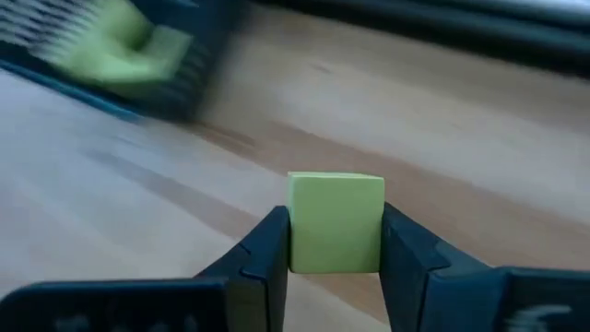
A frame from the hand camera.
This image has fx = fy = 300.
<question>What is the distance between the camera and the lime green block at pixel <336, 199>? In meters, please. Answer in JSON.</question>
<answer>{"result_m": 0.09}</answer>
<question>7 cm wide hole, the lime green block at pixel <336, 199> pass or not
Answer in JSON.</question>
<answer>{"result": true}</answer>
